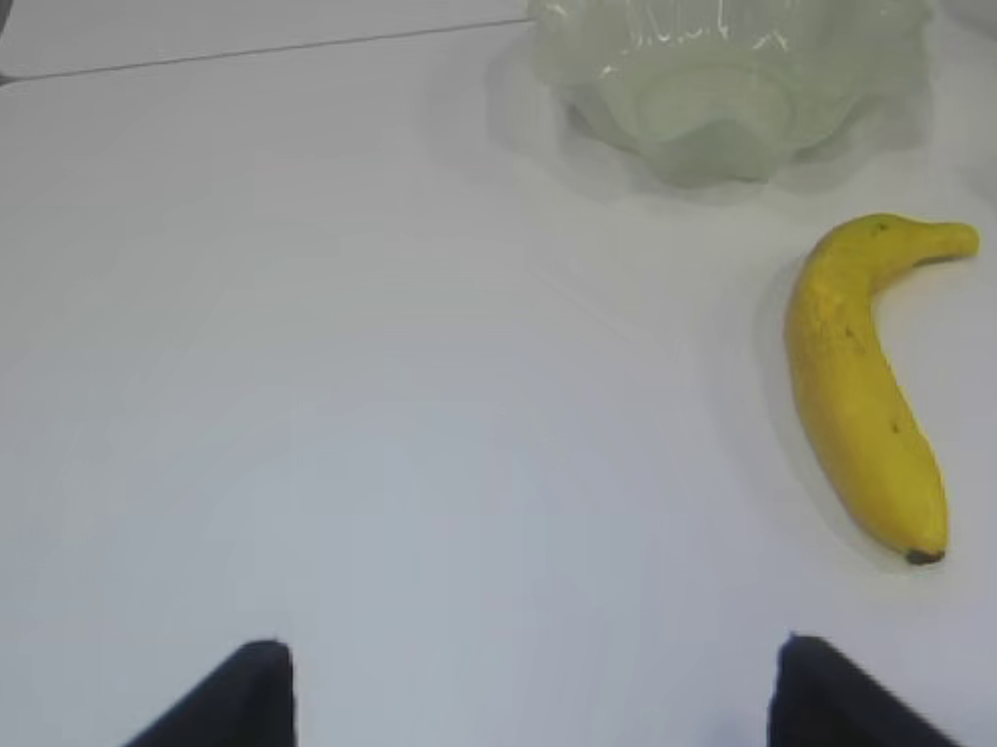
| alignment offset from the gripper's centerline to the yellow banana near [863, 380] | 14 cm right, 4 cm down |
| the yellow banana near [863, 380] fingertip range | 31 cm |
